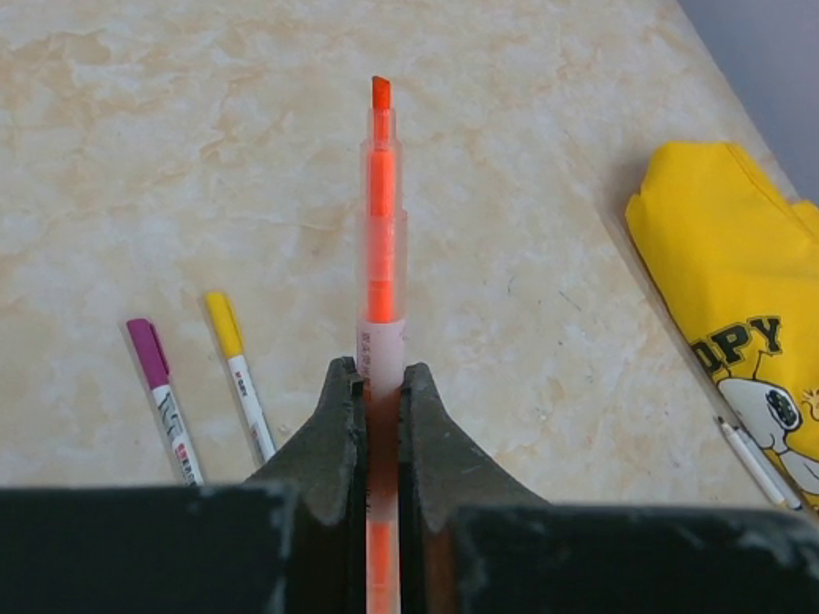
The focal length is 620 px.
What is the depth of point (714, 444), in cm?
50.2
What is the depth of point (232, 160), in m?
0.42
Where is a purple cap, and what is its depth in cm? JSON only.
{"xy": [150, 354], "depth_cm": 34.8}
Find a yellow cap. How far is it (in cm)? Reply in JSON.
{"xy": [224, 321], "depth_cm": 37.1}
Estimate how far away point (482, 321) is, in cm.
45.5
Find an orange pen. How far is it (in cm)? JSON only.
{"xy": [382, 218], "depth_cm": 11.3}
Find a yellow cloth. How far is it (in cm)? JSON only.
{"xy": [772, 299], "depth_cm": 50.5}
